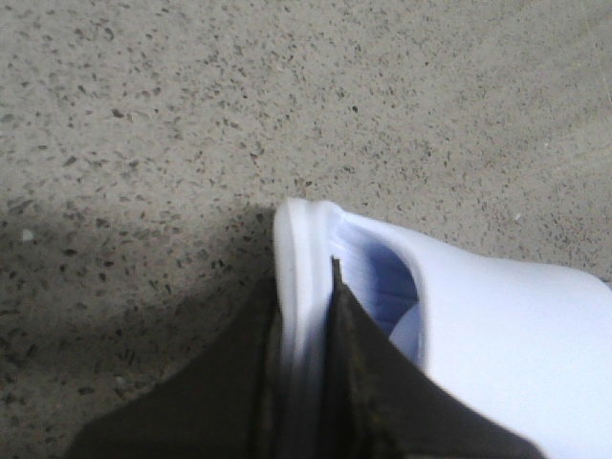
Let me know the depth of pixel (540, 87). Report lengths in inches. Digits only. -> 12.1
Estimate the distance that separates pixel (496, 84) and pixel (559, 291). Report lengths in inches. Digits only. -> 5.1
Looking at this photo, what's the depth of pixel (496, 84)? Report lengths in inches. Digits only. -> 10.9
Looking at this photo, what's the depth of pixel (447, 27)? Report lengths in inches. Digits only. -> 10.5
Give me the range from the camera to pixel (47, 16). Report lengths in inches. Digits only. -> 5.4
